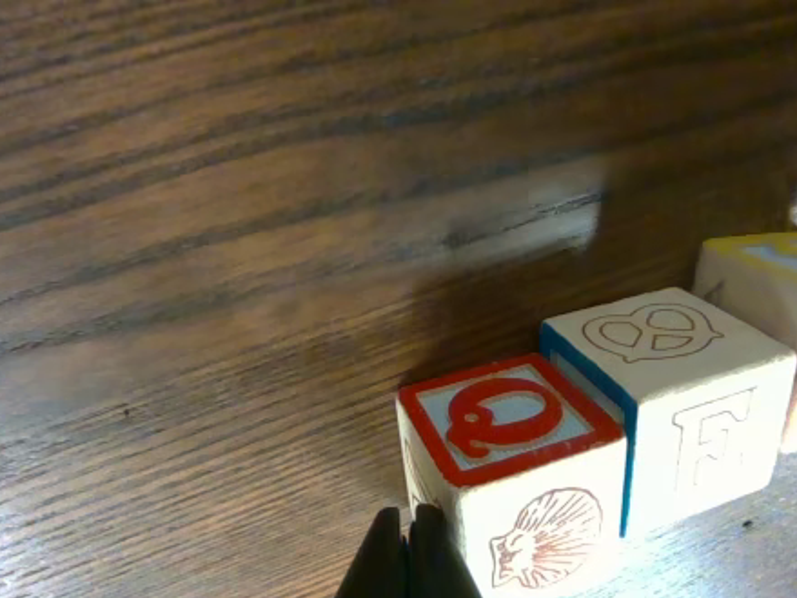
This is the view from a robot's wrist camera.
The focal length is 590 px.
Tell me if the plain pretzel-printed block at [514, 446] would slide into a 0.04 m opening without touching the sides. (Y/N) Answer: Y
